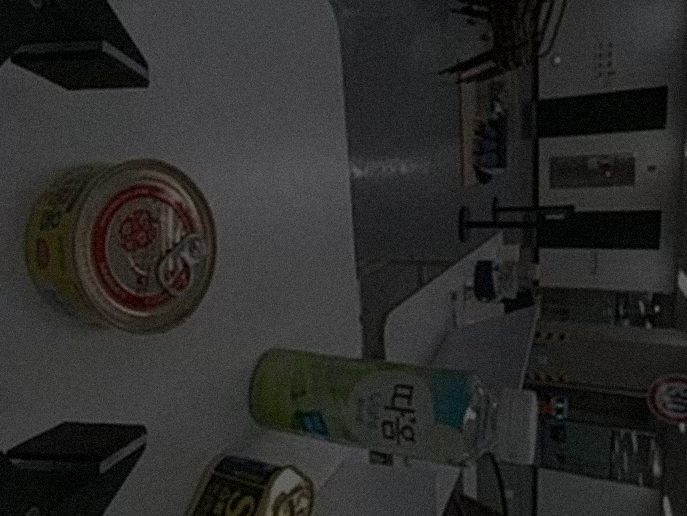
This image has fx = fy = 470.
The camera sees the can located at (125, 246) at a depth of 7.8 in.
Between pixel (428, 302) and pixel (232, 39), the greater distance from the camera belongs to pixel (428, 302).
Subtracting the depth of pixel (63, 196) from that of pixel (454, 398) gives 2.6 in.
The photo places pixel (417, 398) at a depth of 10.3 in.
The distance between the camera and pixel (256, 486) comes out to 10.4 in.
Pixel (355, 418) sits 10.9 in from the camera.
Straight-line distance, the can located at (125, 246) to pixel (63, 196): 1.2 in.
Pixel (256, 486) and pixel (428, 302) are 31.3 in apart.
